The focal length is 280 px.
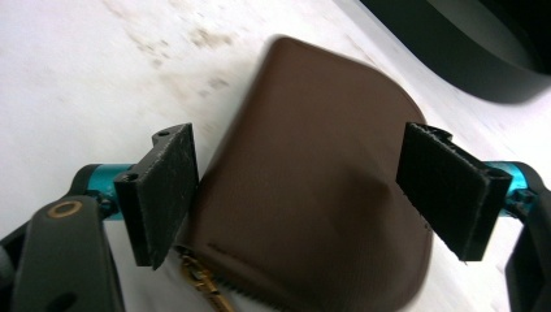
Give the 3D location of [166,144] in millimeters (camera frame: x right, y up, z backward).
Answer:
(-31, 3, -80)

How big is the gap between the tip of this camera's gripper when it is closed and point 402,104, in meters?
0.058

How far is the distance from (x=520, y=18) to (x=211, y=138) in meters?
0.299

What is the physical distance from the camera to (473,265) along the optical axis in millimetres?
132

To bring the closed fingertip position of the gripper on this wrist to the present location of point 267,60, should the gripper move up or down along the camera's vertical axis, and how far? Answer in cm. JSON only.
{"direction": "up", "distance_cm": 4.9}

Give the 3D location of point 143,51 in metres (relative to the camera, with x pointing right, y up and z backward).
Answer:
(-0.064, 0.051, -0.138)

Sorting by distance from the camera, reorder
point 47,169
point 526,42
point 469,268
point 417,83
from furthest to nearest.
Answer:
point 526,42, point 417,83, point 469,268, point 47,169

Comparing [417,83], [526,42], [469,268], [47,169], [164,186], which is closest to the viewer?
[164,186]

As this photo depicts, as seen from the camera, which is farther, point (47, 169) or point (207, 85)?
point (207, 85)

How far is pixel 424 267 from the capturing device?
94 millimetres

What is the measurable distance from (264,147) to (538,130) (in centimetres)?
21.3

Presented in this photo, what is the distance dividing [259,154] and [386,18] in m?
0.166

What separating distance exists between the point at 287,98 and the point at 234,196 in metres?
0.045

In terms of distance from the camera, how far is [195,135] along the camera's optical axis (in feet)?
0.408

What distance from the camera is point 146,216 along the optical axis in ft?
0.218

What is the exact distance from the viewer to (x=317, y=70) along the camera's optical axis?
0.124 metres

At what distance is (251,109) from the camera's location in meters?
0.105

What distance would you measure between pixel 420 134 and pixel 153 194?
8.3cm

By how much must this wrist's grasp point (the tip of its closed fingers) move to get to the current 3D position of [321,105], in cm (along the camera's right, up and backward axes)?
(1.0, 2.6, 0.0)

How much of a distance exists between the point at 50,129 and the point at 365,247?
4.90 inches

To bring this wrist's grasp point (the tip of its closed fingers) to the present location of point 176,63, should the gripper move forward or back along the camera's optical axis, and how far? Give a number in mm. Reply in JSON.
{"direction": "forward", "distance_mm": 27}

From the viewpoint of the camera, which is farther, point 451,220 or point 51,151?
point 51,151

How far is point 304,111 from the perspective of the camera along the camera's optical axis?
10.8 cm

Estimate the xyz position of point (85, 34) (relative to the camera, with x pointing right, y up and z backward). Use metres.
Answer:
(-0.090, 0.058, -0.133)

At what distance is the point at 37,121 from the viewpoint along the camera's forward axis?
10.9 cm

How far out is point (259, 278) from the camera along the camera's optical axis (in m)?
0.081

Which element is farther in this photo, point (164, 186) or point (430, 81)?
point (430, 81)
